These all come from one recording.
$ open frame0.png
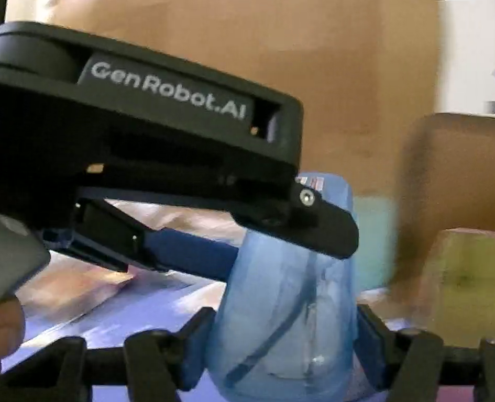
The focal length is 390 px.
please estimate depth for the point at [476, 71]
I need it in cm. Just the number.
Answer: 45.3
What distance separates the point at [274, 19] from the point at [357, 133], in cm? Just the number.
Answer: 21.6
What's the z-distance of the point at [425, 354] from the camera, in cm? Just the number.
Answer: 7.7
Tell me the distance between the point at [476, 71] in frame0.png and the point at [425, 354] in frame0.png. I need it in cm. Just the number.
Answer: 51.5
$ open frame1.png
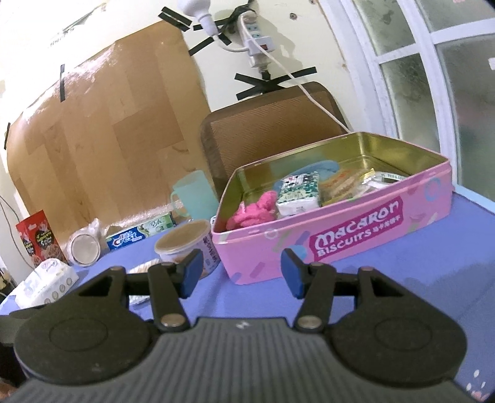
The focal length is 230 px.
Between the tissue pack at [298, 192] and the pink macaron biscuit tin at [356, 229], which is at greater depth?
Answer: tissue pack
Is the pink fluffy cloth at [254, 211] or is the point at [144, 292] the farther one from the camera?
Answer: pink fluffy cloth at [254, 211]
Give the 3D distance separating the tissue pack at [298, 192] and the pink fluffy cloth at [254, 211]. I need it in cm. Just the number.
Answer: 6.2
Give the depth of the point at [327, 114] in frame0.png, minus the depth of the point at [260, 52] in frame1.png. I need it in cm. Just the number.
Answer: 9.4
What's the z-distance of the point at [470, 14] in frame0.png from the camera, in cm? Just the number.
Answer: 44.0
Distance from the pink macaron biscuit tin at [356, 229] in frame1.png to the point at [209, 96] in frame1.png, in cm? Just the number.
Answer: 47.4
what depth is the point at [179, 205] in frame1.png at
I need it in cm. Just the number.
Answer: 53.2
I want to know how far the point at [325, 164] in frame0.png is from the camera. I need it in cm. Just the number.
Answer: 55.9
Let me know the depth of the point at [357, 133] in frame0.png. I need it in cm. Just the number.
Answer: 53.2
